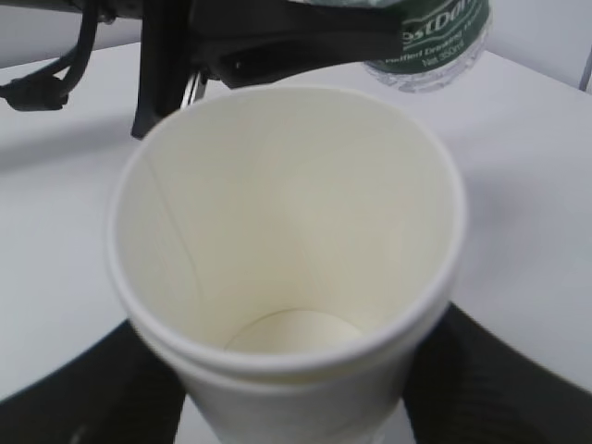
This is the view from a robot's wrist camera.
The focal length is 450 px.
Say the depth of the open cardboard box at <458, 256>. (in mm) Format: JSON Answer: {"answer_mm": null}
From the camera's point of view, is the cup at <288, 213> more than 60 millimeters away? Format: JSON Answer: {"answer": true}
